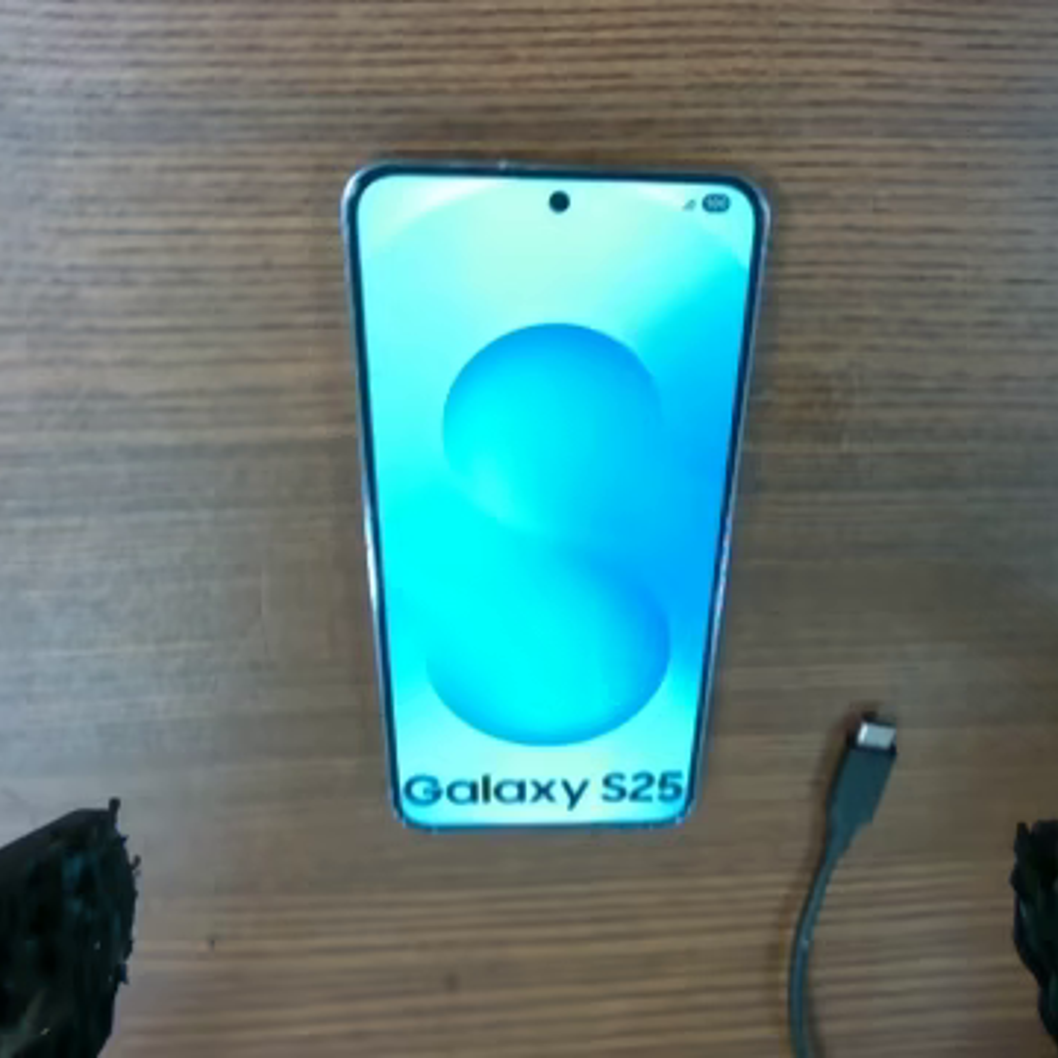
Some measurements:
> Ignore everything else; how wide is the phone located at x=553, y=283? Answer in mm. No need to be exact. Use a full sentence.
Width-wise, the phone located at x=553, y=283 comes in at 69 millimetres.
> Along the viewing direction, how far away is the phone located at x=553, y=283? Answer in mm. No need to be exact. Use a full sentence.
Looking through the camera, the phone located at x=553, y=283 is about 163 millimetres away.
